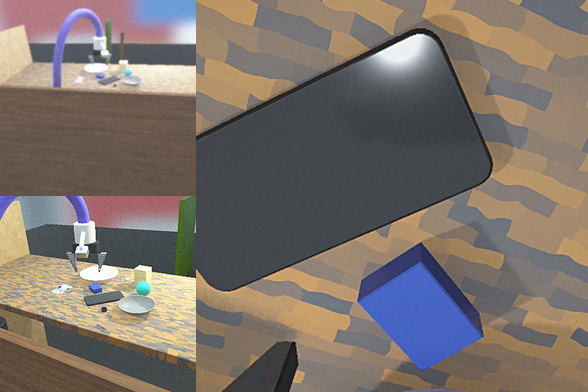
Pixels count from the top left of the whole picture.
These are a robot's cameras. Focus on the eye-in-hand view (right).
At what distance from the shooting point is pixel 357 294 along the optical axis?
0.24m

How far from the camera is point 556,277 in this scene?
0.23m

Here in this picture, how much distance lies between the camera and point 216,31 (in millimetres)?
192

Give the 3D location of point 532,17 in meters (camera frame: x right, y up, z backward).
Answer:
(0.057, 0.072, -0.182)

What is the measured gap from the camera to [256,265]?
0.23 m

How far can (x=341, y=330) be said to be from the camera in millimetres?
248

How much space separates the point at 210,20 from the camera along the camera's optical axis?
19.0cm

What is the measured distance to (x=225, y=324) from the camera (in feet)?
0.82

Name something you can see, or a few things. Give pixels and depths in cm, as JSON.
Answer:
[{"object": "block", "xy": [420, 308], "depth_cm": 21.5}, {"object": "phone", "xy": [319, 164], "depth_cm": 20.3}]

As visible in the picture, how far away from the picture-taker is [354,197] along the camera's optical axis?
0.683 feet

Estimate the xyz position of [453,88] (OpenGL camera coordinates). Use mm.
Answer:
(26, 44, -187)
